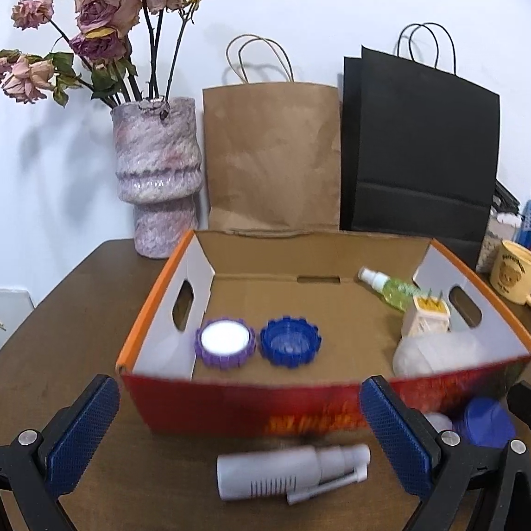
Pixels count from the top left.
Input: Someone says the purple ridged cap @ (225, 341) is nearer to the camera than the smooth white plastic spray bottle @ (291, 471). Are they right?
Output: No
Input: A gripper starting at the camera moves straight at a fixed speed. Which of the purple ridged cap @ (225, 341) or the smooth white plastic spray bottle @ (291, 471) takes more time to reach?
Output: The purple ridged cap
